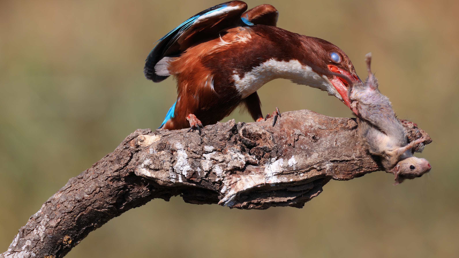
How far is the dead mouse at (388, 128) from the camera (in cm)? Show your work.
Opposite edges: (368, 53), (395, 184)
Actual size ≈ 10.3 cm
Apparent size = √((395 − 368)² + (184 − 53)²) = 134 px
Focal length ≈ 7880 px
Depth = focal length × actual size / apparent size = 7880 × 10.3 / 134 = 605.7 cm
